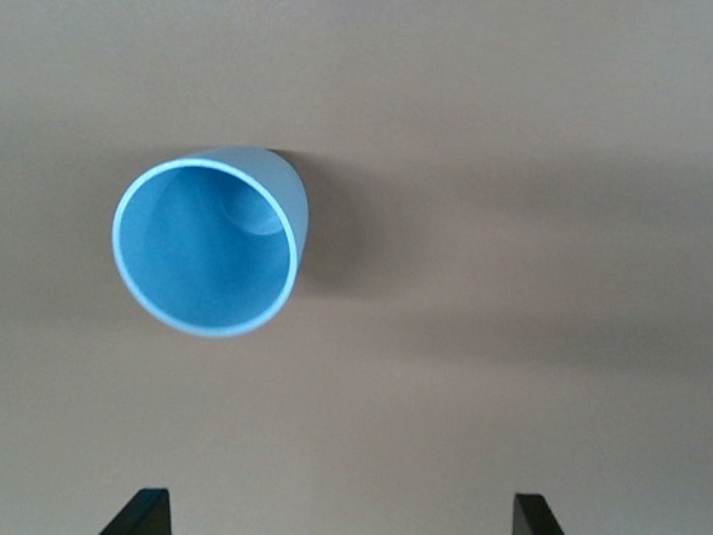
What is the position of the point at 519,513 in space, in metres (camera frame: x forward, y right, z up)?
(0.134, 0.039, -0.058)

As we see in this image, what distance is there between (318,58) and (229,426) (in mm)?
250

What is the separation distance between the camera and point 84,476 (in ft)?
1.419

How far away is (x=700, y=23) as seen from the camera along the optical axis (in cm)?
30.3

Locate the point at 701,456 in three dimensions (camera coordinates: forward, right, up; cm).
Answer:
(39.3, 24.3, -13.3)

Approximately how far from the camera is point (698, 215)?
1.105 ft

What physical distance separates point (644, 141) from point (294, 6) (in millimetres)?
206

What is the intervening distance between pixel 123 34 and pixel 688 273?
355 millimetres

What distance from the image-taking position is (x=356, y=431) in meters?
0.404

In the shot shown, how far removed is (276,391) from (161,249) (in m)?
0.148

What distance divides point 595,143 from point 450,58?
0.312ft

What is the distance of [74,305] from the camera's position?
0.385 m

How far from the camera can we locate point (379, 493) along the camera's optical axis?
1.382ft

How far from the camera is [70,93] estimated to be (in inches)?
13.35

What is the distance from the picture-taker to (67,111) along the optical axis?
0.343m

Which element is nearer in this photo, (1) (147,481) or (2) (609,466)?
(2) (609,466)

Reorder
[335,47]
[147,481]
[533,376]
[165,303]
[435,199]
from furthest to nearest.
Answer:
[147,481] > [533,376] > [435,199] > [335,47] > [165,303]

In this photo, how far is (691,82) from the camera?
0.313 meters

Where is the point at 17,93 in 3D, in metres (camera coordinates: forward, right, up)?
(0.341, -0.190, 0.098)

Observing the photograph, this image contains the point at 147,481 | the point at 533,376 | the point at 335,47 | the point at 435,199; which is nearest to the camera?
the point at 335,47

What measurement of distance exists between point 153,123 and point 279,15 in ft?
0.307

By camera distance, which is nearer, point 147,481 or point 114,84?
point 114,84

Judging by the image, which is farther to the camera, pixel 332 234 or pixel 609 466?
pixel 609 466
